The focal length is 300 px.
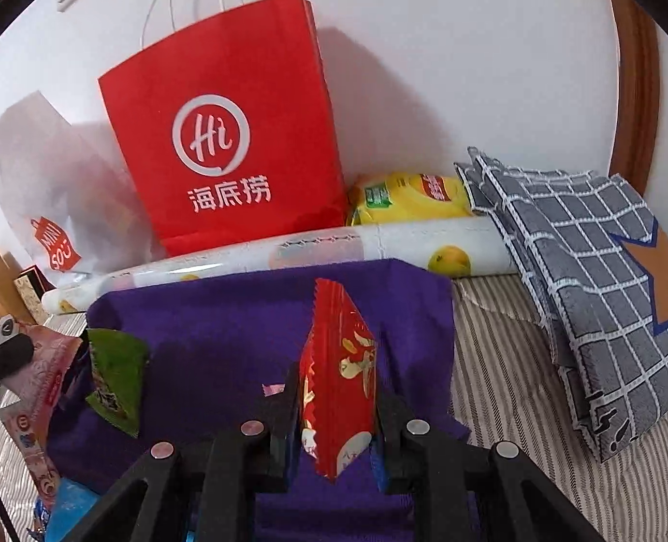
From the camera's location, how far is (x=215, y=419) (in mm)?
179

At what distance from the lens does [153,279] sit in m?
0.270

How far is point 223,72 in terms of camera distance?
200 mm

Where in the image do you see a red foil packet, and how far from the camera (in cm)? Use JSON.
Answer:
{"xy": [338, 376], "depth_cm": 7.9}

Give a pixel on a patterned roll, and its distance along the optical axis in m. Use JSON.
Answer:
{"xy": [338, 245], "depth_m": 0.255}

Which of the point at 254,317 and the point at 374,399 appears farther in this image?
the point at 254,317

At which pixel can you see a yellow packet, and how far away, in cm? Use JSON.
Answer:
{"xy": [406, 197], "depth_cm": 31.0}

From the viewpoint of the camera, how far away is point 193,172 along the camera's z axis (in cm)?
26.6

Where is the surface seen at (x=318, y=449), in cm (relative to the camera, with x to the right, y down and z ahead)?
(-0.4, 4.5, 6.6)

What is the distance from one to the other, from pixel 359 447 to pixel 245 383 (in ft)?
0.491

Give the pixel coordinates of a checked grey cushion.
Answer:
(604,274)

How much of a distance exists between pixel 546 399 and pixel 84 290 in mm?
498

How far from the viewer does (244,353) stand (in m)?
0.223

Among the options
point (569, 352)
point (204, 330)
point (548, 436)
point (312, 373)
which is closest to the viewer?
point (312, 373)

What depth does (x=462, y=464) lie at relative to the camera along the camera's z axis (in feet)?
0.185

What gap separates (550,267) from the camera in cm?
17.0

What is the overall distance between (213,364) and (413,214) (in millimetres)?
236

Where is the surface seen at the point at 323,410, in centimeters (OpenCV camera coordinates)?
(-0.3, 3.7, 7.3)

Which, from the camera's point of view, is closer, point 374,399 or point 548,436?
point 374,399

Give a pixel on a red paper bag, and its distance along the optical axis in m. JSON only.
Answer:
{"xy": [227, 144], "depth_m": 0.246}

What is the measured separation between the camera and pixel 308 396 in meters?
0.078

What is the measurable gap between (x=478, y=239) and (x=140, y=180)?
1.156 feet

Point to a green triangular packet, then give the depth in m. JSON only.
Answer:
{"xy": [116, 376], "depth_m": 0.176}
